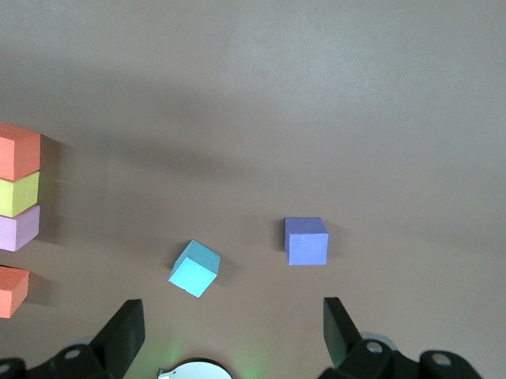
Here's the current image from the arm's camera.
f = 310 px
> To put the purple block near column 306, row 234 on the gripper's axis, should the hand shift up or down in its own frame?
Shift down.
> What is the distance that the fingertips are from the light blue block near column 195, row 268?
Close to 0.360m.
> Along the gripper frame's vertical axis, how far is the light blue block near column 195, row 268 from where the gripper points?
Move 0.109m down.
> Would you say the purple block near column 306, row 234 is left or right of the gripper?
For the purple block near column 306, row 234, it's right.
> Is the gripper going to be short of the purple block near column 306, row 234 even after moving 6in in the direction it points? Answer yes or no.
Yes
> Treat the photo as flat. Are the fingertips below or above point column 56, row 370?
The fingertips appear above point column 56, row 370 in the photo.
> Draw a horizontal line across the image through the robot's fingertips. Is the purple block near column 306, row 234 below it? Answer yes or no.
No.
